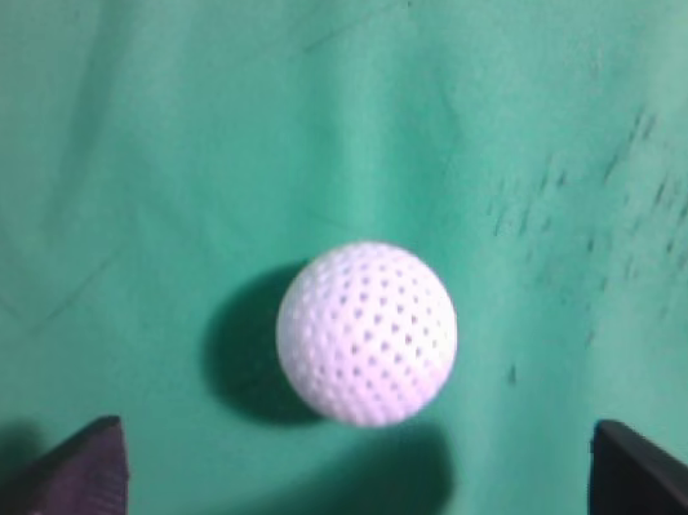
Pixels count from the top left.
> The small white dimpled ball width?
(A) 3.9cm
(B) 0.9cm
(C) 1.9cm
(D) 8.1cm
(A) 3.9cm
